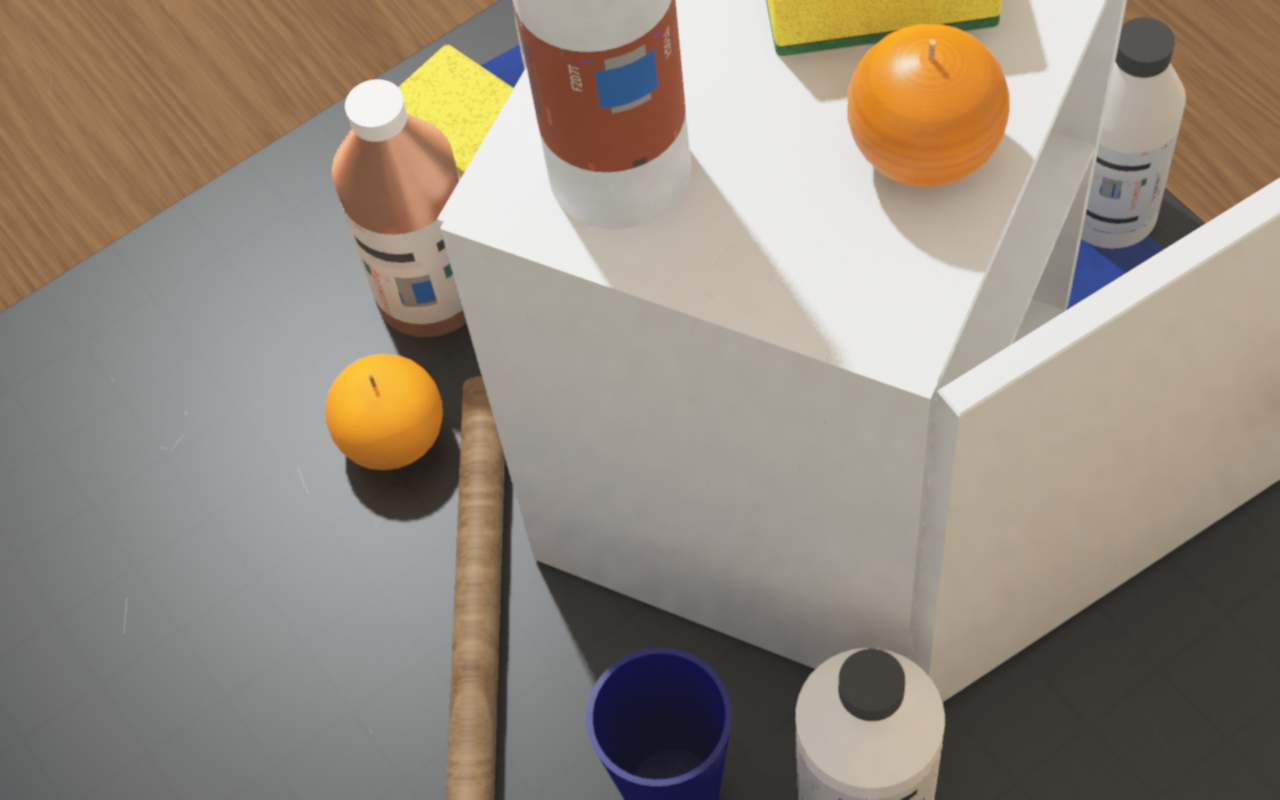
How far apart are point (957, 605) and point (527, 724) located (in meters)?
0.253

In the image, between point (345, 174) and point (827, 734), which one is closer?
point (827, 734)

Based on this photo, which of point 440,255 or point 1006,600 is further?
point 440,255

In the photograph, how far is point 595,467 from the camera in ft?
3.297

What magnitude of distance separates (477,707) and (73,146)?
1.217m

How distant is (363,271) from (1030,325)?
393mm

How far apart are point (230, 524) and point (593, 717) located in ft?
0.948

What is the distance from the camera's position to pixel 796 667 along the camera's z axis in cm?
110.7

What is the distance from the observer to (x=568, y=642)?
1.124 metres

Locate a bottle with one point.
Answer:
[1135,137]

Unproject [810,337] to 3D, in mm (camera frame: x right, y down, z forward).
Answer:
(67, -25, 827)

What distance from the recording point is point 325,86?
2130 mm

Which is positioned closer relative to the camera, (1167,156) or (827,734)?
(827,734)

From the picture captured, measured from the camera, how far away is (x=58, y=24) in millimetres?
2198

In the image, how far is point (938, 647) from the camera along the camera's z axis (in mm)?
1011

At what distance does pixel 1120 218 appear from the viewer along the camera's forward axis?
1189 millimetres

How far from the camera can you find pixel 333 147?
4.259 feet

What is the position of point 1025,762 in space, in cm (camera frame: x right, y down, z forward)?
(19.7, 18.5, 107.2)
